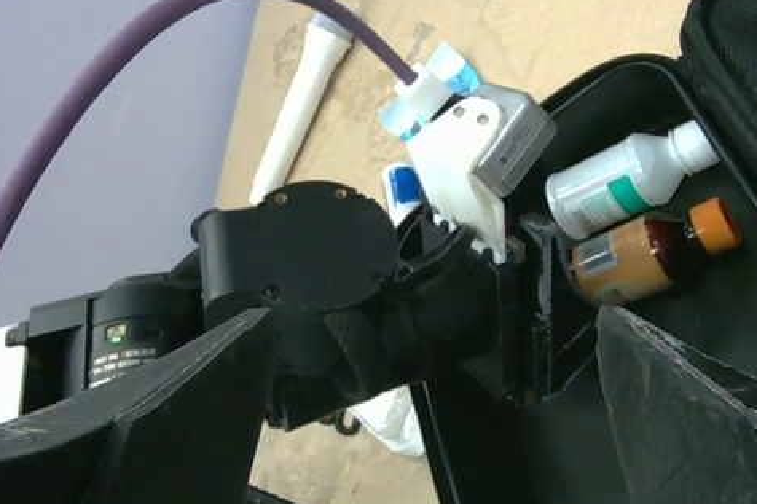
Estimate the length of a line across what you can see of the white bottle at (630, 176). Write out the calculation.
Physical size ≈ 4.3 cm
Endpoints: (614, 145), (647, 209)
Apparent size = √((647 - 614)² + (209 - 145)²) = 72 px
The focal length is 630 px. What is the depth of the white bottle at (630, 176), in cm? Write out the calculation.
Depth = focal length · physical size / apparent size = 630 · 4.3 / 72 = 37.6 cm
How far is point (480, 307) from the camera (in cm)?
28.8
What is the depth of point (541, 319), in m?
0.293
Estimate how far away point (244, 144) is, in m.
0.801
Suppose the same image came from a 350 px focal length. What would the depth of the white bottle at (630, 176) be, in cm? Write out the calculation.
Depth = focal length · physical size / apparent size = 350 · 4.3 / 72 = 20.9 cm
